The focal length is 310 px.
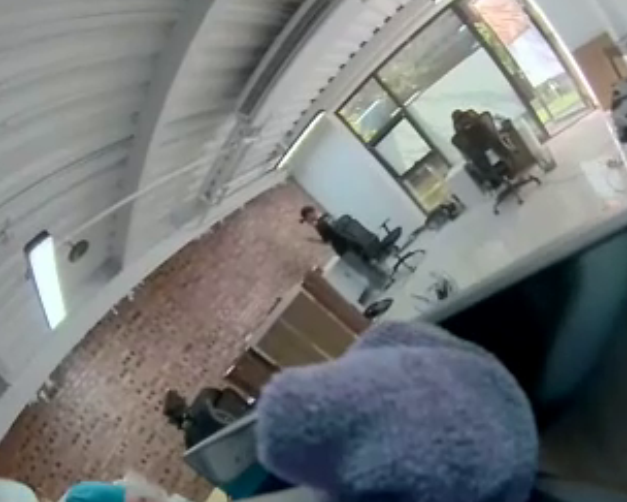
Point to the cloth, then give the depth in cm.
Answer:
[407,465], 5.2 cm

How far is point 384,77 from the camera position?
4.541 meters

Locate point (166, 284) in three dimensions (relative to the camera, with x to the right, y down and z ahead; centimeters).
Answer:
(-169.0, 31.7, 374.1)

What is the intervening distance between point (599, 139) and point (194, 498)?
5640 millimetres

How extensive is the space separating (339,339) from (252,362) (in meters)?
0.777

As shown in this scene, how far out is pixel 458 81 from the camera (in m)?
3.997

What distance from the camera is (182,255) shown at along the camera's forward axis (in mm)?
3989

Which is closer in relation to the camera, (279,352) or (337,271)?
(279,352)

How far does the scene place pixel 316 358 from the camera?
8.808 ft

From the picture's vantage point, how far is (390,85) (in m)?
4.555

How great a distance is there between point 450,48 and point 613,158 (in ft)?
9.512

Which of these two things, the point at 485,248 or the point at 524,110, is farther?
the point at 524,110

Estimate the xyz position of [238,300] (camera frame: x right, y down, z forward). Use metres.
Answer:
(-0.912, 0.566, 3.938)

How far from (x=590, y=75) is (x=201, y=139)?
451.4 cm

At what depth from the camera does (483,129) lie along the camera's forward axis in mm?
2686

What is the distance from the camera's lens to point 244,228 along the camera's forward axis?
4.517 meters

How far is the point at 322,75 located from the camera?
14.029 ft
